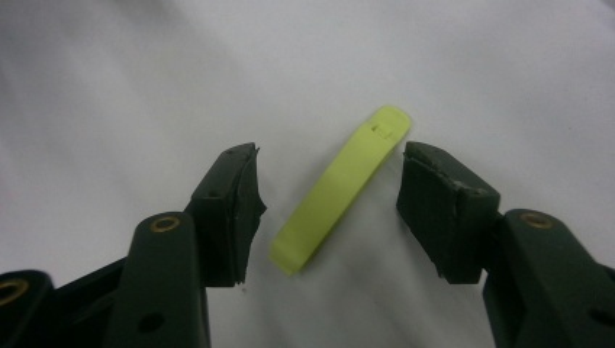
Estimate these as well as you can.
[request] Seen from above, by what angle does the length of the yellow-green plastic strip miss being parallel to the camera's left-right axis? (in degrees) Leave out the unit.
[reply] 52
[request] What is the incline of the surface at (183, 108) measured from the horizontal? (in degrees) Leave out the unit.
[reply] 0
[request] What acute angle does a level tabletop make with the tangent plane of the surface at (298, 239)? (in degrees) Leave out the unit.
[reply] 4
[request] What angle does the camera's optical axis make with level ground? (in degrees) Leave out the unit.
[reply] 75
